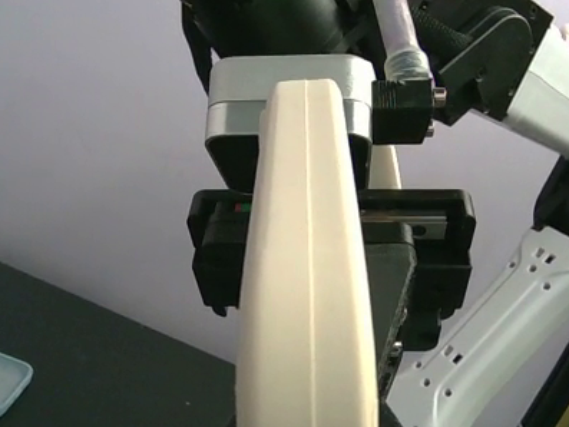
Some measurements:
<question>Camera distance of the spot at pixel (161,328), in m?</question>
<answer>The spot at pixel (161,328) sits 0.754 meters from the camera.</answer>
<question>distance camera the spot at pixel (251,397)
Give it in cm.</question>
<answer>The distance from the camera to the spot at pixel (251,397) is 6.3 centimeters.</answer>
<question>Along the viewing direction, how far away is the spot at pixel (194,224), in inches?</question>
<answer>The spot at pixel (194,224) has a depth from the camera of 7.8 inches.</answer>
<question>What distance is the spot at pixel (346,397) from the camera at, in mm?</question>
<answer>From the viewpoint of this photo, the spot at pixel (346,397) is 62 millimeters away.</answer>
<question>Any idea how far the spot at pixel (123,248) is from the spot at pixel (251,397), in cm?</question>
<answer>The spot at pixel (123,248) and the spot at pixel (251,397) are 70.6 centimeters apart.</answer>
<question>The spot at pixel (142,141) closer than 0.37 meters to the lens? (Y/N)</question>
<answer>N</answer>
